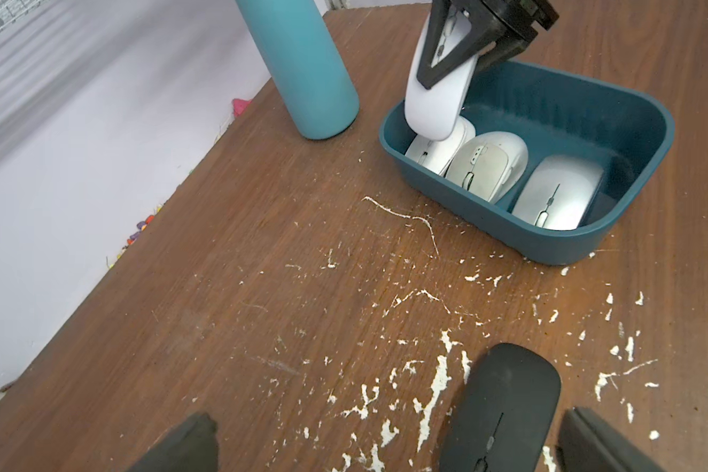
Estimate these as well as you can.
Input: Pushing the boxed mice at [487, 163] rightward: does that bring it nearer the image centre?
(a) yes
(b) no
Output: (b) no
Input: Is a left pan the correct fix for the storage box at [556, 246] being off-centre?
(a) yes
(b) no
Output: (b) no
